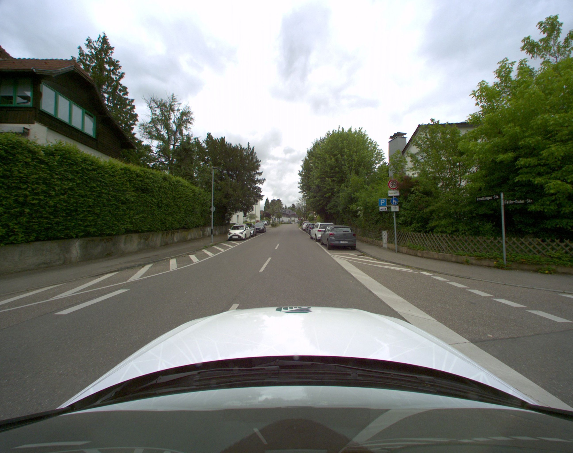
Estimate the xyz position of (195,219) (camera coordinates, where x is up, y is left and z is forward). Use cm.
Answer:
(51, 835, 1894)

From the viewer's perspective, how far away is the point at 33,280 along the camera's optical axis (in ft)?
22.1

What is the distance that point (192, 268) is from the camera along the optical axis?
800 centimetres

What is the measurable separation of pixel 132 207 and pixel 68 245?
3.24 meters

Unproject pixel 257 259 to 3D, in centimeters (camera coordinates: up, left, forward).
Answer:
(-152, 151, 980)

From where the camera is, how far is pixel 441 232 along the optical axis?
11058 millimetres

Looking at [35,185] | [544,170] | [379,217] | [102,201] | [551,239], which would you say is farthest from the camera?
[379,217]

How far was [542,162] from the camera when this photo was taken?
693 centimetres

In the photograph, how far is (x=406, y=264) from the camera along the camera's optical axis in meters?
8.66

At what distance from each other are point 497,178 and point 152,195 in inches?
652

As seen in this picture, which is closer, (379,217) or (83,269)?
(83,269)

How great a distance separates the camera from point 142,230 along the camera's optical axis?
12.5 m

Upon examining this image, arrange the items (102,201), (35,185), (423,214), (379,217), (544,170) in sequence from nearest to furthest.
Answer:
(544,170)
(35,185)
(102,201)
(423,214)
(379,217)

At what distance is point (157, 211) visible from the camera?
13253 millimetres

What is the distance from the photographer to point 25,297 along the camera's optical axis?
5.09m

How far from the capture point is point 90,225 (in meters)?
9.22

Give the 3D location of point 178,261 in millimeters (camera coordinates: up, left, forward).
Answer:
(-1630, 5087, 9765)

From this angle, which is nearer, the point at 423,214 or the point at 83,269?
the point at 83,269

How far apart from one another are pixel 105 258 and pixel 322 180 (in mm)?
23864

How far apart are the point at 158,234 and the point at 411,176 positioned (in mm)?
16128

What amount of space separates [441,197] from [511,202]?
2504 millimetres

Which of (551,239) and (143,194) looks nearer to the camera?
(551,239)

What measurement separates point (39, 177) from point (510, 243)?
58.6ft
